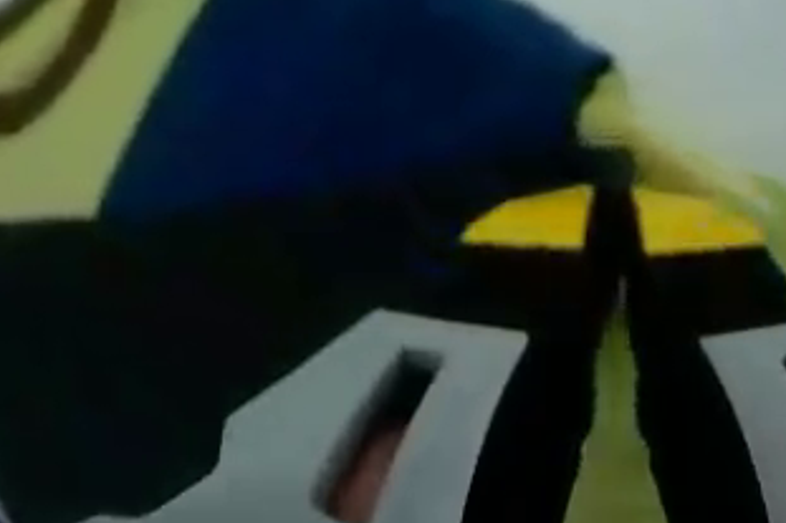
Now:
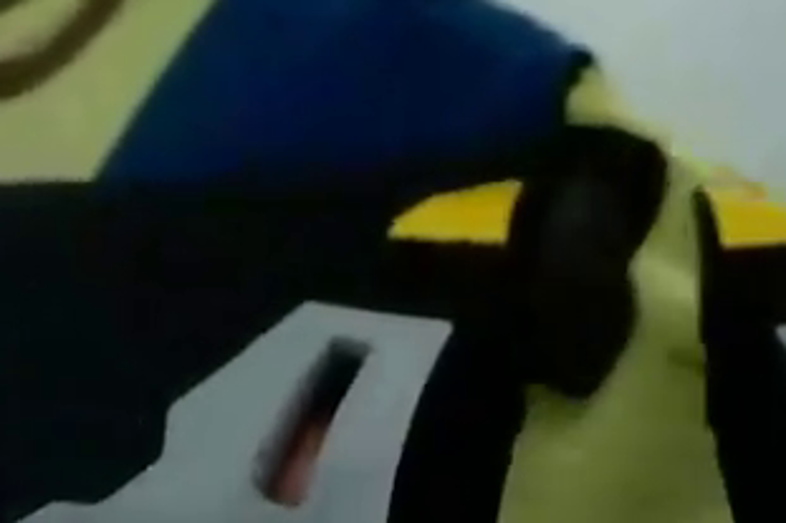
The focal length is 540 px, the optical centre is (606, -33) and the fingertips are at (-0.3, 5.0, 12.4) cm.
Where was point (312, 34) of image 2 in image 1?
[300, 42]
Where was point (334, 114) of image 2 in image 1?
[328, 133]
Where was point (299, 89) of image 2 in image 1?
[290, 106]
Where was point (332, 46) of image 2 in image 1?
[321, 56]
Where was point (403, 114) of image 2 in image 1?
[400, 130]
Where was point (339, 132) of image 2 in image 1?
[334, 152]
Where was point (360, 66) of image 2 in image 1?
[351, 78]
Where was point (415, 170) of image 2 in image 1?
[423, 180]
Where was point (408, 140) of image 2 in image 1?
[407, 158]
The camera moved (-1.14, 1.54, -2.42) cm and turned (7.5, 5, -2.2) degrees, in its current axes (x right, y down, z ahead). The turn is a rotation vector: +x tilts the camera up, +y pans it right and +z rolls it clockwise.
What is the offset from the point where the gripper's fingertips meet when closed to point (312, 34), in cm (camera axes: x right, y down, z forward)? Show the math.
In image 1: (300, 42)
Lens distortion: large, but it has little effect on this depth
Without the rotation = (300, 42) rotated by (-7.5, -5, 2.2) degrees = (220, 108)
Disparity in x = 220 - 312 = -92 px
Pixels from centre = 220 - 606 = -386 px
Depth = (focal length × move right - pixels from centre × move ahead) / disparity = (540 × (-1.14) - (-386) × (-2.42)) / (-92) = (-615.6 - 934.12) / (-92) = -1549.72 / (-92) = 16.8 cm
Right of the camera ≈ -10.3 cm
Down from the camera ≈ 2.3 cm
From the fingertips = (right, down, depth) - fingertips = (-10.3, 2.3, 16.8) - (-0.3, 5.0, 12.4) = (-10.0, -2.7, 4.4) cm
Between the fingers? no
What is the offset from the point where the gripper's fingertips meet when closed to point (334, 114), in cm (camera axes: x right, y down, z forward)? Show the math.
In image 1: (328, 133)
Lens distortion: too large to triangulate
Depth by eye ≈ 14.5 cm
Right of the camera ≈ -8.3 cm
Down from the camera ≈ 4.5 cm
From the fingertips = (right, down, depth) - fingertips = (-8.3, 4.5, 14.5) - (-0.3, 5.0, 12.4) = (-8.0, -0.5, 2.1) cm
Between the fingers? no
